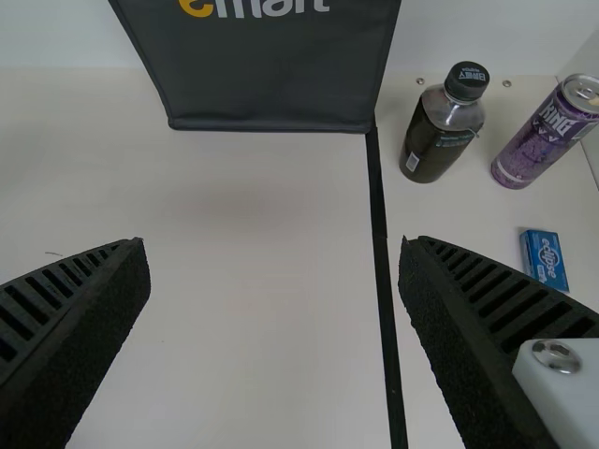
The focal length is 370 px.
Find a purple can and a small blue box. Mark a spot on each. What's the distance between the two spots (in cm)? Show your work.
Purple can: at (548, 130), depth: about 40.6 cm
Small blue box: at (545, 258), depth: about 44.4 cm
Difference in the image plane: about 14.8 cm
Depth difference = 44.4 - 40.6 = 3.8 cm
Straight-line distance = sqrt(difference in the image plane^2 + depth difference^2) = sqrt(14.8^2 + 3.8^2) = 15.3 cm
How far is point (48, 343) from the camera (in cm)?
6.9
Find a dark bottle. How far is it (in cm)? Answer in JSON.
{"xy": [444, 121], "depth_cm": 39.8}
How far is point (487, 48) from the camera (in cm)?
56.1
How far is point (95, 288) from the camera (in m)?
0.085
